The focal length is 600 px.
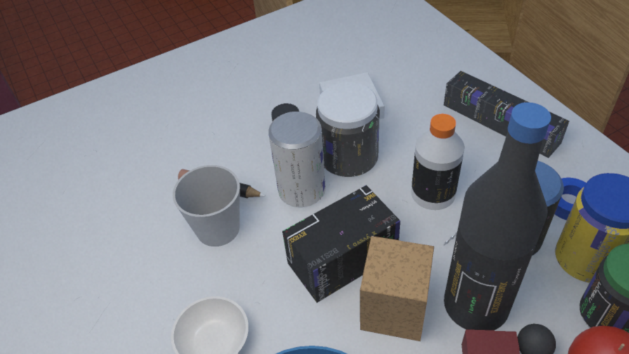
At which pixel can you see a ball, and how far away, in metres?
[536,340], 0.627 metres

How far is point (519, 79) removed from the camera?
0.954m

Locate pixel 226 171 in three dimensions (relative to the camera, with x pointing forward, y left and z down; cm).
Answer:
(75.6, 11.1, -0.8)

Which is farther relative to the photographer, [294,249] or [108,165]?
[108,165]

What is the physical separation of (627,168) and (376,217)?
380mm

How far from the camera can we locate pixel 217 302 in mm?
698

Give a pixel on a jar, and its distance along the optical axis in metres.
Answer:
(594,225), 0.638 metres

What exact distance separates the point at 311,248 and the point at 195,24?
1.910m

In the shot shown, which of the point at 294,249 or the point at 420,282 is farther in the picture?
the point at 294,249

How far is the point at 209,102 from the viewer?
3.162ft

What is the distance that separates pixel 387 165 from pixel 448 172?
13.0 cm

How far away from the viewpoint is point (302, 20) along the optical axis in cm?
109.8

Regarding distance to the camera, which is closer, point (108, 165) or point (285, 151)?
point (285, 151)

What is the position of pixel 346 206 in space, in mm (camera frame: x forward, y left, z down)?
(717, -38, 35)

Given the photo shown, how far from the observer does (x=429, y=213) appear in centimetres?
79.1

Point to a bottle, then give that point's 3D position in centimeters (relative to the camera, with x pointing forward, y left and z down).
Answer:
(437, 164), at (72.6, -15.0, -1.6)

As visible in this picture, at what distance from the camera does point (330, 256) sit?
2.203 ft

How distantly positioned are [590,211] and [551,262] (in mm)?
117

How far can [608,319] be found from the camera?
63.4 cm

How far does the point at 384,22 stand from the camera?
1.078 meters
